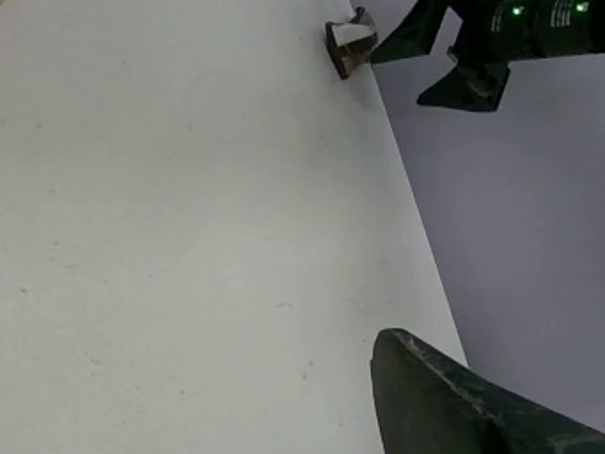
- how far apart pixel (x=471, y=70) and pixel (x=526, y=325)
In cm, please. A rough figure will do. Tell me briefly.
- roughly 32 cm
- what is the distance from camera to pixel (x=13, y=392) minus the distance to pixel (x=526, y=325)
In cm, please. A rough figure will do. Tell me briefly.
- Around -54 cm, I think.
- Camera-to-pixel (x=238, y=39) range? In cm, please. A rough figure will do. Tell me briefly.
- About 60 cm.
